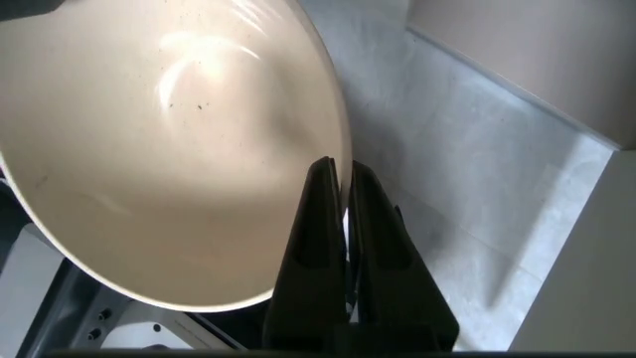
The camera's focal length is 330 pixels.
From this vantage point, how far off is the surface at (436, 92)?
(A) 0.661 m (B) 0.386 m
A
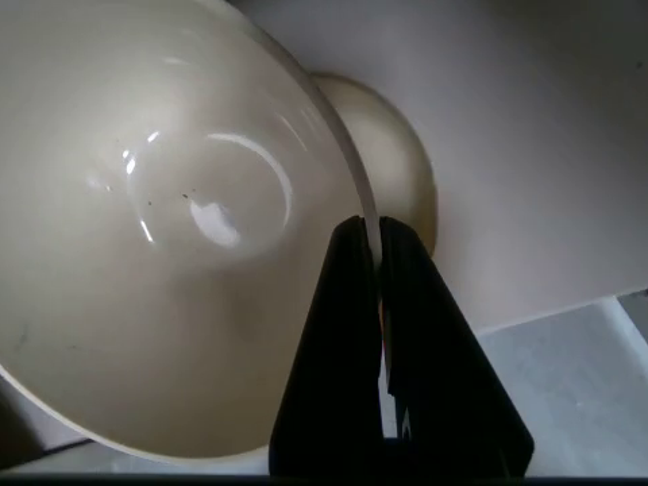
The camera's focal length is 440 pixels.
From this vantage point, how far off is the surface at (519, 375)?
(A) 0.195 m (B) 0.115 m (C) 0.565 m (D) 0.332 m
C
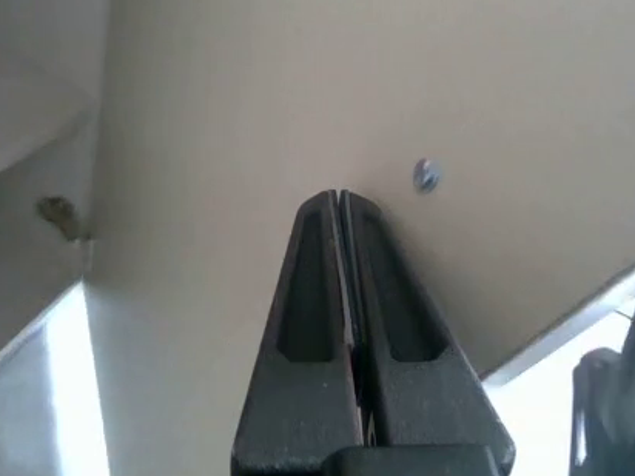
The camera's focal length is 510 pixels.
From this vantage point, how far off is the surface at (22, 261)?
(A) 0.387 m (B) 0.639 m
B
